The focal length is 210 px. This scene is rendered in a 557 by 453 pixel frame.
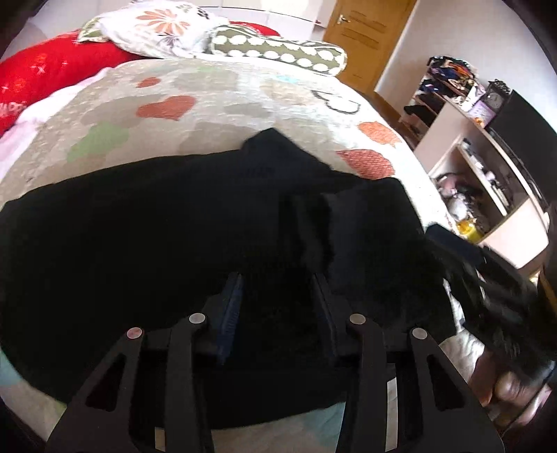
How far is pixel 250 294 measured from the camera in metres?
0.122

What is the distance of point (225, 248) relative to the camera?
0.132 m

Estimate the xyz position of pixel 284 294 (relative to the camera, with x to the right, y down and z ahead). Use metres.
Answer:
(0.005, 0.041, 0.127)

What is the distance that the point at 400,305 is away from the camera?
0.135 meters

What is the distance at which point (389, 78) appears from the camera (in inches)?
82.73

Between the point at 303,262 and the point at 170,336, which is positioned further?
the point at 303,262

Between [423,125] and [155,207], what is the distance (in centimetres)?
233.2

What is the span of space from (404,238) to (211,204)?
0.160m

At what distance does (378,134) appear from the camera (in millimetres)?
315

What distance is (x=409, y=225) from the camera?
173mm

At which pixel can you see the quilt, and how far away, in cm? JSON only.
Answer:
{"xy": [216, 93], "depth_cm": 29.3}

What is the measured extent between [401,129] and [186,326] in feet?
8.095

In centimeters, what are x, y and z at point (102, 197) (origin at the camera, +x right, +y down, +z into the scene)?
(-12.1, -2.1, 11.2)

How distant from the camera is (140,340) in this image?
0.057 m

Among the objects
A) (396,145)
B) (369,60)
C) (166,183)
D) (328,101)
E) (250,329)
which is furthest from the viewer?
(369,60)

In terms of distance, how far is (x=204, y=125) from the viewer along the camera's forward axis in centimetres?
23.2

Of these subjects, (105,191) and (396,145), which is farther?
(396,145)

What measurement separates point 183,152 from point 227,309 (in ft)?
0.579
